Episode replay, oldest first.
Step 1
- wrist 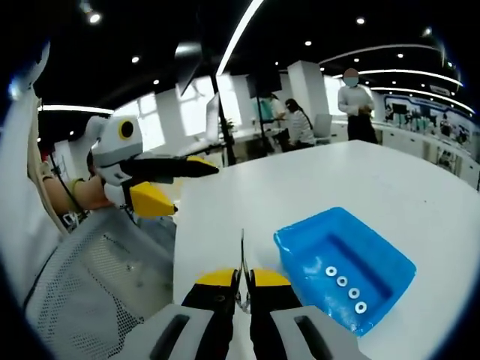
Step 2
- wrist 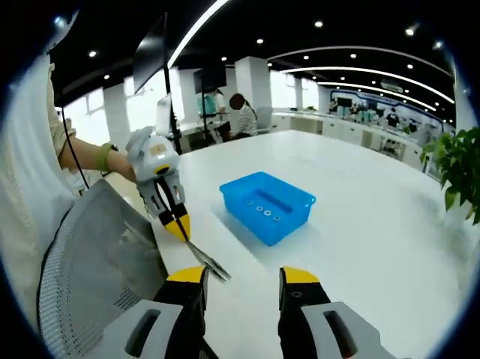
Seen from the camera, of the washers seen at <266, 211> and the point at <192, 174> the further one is the point at <192, 174>.
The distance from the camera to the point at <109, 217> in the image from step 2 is 212 mm.
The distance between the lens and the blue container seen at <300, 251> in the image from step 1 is 214 mm.
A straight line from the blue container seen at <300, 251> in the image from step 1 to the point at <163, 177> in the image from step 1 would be 231 mm long.
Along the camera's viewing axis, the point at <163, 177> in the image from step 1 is 213 mm out.
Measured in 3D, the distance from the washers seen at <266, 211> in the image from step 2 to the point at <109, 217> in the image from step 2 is 316 mm.
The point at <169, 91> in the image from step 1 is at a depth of 3301 mm.
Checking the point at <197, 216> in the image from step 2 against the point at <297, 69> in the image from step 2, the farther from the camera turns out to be the point at <297, 69> in the image from step 2.
